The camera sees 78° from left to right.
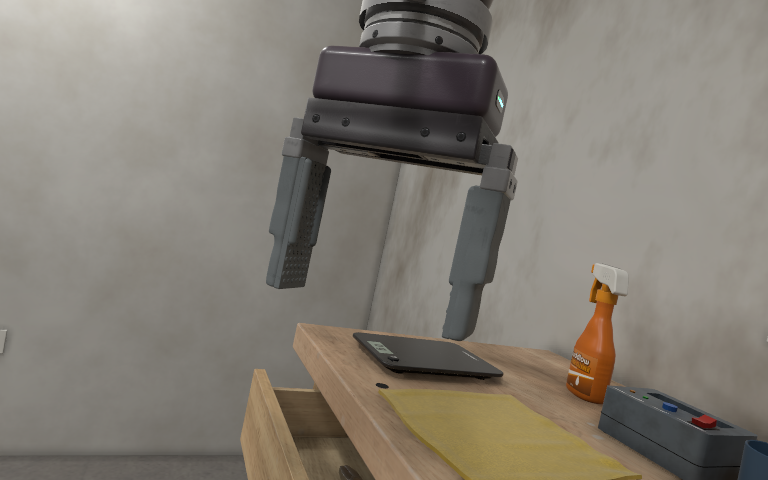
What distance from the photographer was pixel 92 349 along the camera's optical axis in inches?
69.86

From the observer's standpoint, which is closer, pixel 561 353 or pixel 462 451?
pixel 462 451

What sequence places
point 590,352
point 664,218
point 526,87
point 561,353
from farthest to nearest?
point 526,87, point 561,353, point 664,218, point 590,352

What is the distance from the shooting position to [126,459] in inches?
72.43

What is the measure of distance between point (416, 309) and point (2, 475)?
4.980 ft

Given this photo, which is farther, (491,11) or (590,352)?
(491,11)

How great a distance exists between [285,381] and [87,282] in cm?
86.5

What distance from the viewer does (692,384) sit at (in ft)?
2.718

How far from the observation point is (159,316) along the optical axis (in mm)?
1848

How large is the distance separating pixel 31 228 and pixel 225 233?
64.4 centimetres

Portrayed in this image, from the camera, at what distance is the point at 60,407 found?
1.756 metres

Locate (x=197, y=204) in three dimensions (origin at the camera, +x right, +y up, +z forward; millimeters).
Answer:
(-726, 138, 1855)

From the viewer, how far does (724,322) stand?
799 mm

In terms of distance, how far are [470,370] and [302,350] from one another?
0.957 ft

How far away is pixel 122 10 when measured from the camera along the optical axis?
1691 mm

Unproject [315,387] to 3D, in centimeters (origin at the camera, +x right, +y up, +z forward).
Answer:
(-12.6, -27.1, 87.6)

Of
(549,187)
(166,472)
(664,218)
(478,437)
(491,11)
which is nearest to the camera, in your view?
(478,437)

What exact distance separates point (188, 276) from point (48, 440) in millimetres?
765

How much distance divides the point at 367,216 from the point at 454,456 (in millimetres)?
1689

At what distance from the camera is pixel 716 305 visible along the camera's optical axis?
2.675ft

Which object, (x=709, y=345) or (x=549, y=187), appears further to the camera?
(x=549, y=187)

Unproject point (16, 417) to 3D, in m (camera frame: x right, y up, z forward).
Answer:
(-1.318, -0.636, 1.708)

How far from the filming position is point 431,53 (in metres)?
0.228
